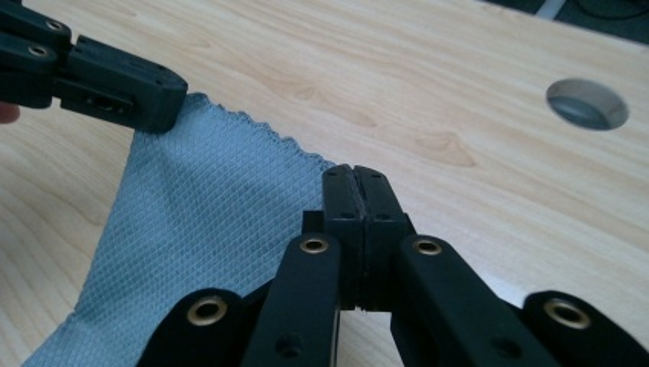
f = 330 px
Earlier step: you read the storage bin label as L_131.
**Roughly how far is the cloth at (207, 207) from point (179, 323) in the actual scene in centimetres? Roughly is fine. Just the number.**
7

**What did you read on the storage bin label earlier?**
L_131

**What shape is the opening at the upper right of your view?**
The opening is round.

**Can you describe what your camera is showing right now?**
Two black grippers are at a textured blue-grey cloth with a wavy edge, above a pale wood-grain table that has a round hole in it.

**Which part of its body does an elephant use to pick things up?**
An elephant uses its trunk to pick things up.

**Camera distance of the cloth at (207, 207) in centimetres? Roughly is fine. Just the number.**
12

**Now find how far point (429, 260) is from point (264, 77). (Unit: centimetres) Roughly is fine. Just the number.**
23

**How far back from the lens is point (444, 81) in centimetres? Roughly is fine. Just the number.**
24

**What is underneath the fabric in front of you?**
a light wood-grain table

